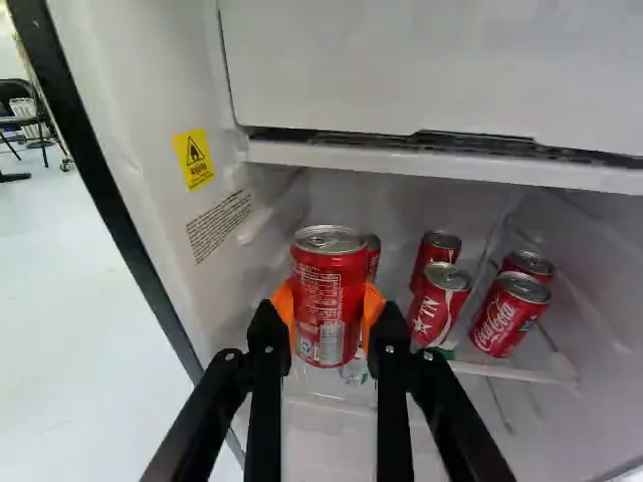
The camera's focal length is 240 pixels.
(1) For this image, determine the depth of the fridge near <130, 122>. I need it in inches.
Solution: ~4.3 in
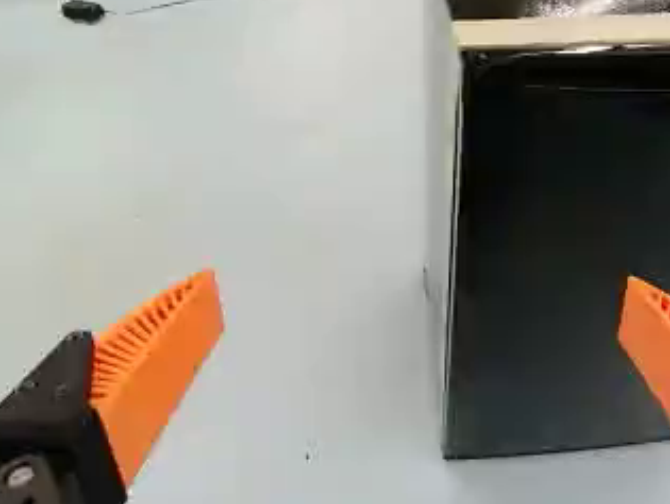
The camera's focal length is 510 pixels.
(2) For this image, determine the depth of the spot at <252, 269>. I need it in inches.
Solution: ~51.9 in
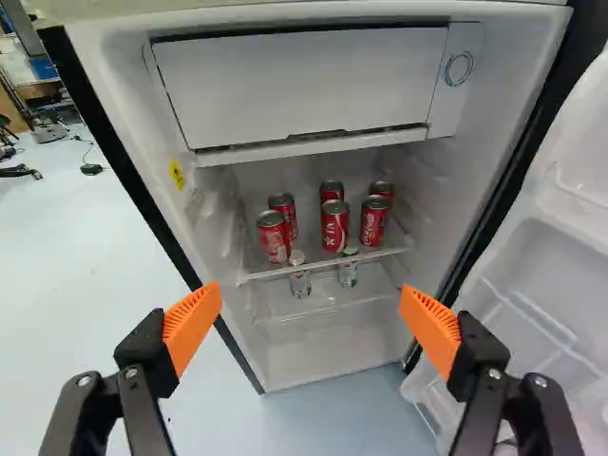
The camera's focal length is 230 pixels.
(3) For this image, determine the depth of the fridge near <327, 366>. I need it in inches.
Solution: ~25.9 in
